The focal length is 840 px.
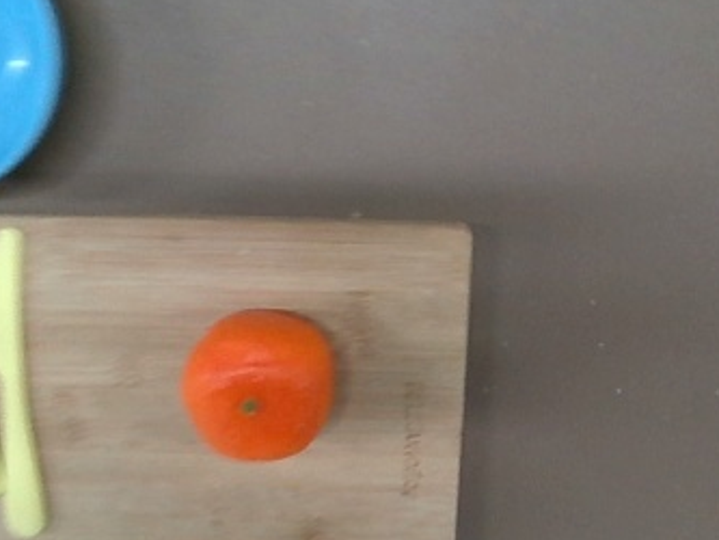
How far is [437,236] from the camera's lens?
42.9 cm

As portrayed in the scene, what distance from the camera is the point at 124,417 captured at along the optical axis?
17.82 inches

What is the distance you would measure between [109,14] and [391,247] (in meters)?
0.181

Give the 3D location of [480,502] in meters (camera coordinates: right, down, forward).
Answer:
(0.070, 0.134, 0.477)

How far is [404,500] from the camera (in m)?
0.464

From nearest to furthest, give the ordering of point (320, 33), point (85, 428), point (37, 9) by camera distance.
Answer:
point (37, 9), point (320, 33), point (85, 428)

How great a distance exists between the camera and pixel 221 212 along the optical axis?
1.444ft

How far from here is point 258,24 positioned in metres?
0.419

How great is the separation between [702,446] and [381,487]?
0.606 feet

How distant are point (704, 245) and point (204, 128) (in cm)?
27.0

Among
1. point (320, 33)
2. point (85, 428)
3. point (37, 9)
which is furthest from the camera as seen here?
point (85, 428)

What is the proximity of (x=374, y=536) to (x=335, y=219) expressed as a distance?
18.1 centimetres

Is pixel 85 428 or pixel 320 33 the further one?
pixel 85 428

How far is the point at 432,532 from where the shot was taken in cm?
46.9

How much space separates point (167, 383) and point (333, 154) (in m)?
0.150

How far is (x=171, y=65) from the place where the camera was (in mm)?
423

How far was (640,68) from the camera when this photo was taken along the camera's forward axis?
0.422 m

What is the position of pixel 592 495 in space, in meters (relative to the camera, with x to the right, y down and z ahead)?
(0.135, 0.130, 0.476)

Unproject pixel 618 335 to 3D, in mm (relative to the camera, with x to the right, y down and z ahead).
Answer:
(142, 36, 454)

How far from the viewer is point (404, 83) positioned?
0.425 meters

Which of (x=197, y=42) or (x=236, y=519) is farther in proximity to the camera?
(x=236, y=519)

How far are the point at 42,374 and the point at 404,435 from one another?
0.197 meters

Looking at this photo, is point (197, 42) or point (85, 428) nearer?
point (197, 42)
